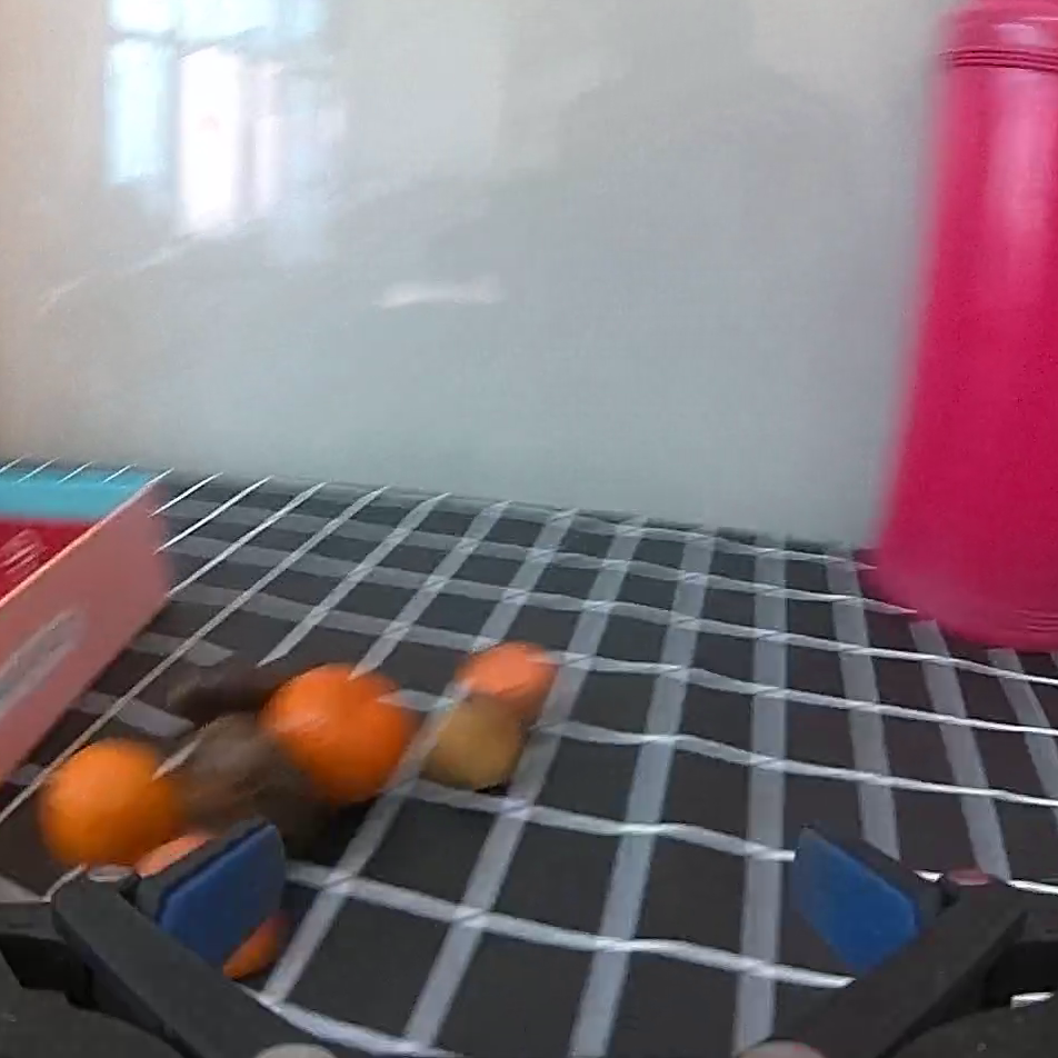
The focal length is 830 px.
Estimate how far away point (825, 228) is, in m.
0.40
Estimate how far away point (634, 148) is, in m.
0.41
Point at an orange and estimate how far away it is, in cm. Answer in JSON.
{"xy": [336, 722], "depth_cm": 23.1}
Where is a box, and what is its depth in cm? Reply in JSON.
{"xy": [58, 562], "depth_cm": 26.2}
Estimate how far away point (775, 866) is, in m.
0.23
